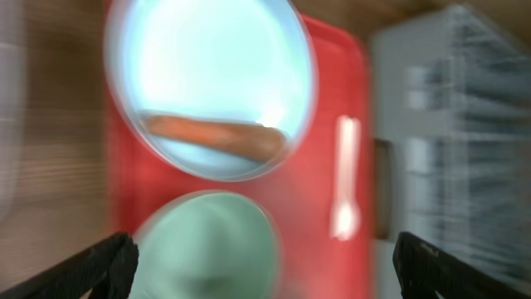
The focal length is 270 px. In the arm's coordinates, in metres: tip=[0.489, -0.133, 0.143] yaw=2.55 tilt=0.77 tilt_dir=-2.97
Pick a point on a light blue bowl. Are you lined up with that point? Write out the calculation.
Light blue bowl: at (209, 59)
Spot straight below the gripper: (157, 198)
Error right in the picture ≈ 0.039 m
Error up in the picture ≈ 0.121 m
Picture right, in the arm's axes = (cos(yaw), sin(yaw)) = (cos(2.55), sin(2.55)) = (-0.830, 0.558)
Picture up, in the arm's axes = (-sin(yaw), cos(yaw)) = (-0.558, -0.830)
Move = error right × picture right + error up × picture up = 0.039 × (-0.830, 0.558) + 0.121 × (-0.558, -0.830) = (-0.100, -0.079) m
Goal = tip + move = (0.489, -0.133) + (-0.100, -0.079) = (0.389, -0.212) m
Length of the move = √((-0.100)² + (-0.079)²) = 0.127 m
Lined up (within 0.02 m)? 0.127 ≥ 0.02, so no
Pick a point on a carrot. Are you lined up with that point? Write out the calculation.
Carrot: at (253, 141)
Spot straight below the gripper: (157, 198)
Error right in the picture ≈ 0.068 m
Error up in the picture ≈ 0.048 m
Picture right, in the arm's axes = (cos(yaw), sin(yaw)) = (cos(2.55), sin(2.55)) = (-0.830, 0.558)
Picture up, in the arm's axes = (-sin(yaw), cos(yaw)) = (-0.558, -0.830)
Move = error right × picture right + error up × picture up = 0.068 × (-0.830, 0.558) + 0.048 × (-0.558, -0.830) = (-0.083, -0.002) m
Goal = tip + move = (0.489, -0.133) + (-0.083, -0.002) = (0.406, -0.135) m
Length of the move = √((-0.083)² + (-0.002)²) = 0.083 m
Lined up (within 0.02 m)? 0.083 ≥ 0.02, so no
